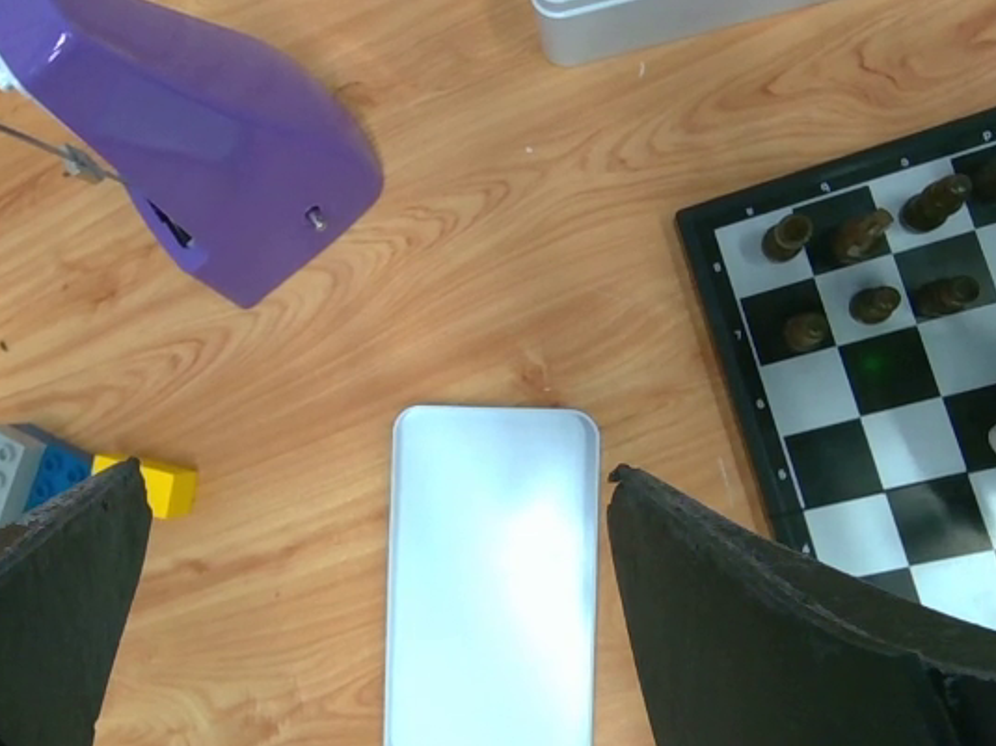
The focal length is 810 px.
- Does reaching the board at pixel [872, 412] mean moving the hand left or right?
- Right.
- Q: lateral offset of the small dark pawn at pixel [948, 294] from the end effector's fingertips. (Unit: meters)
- Right 0.222 m.
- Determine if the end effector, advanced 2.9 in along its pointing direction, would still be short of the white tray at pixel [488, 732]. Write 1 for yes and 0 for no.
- 0
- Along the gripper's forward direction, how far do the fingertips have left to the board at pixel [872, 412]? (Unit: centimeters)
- 12.5 cm.
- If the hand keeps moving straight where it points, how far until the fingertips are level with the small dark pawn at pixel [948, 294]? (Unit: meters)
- 0.145 m.
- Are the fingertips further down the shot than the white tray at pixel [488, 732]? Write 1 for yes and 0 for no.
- 0.
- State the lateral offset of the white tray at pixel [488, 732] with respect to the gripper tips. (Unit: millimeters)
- Right 52 mm.
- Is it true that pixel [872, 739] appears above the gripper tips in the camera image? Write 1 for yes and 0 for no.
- 0.
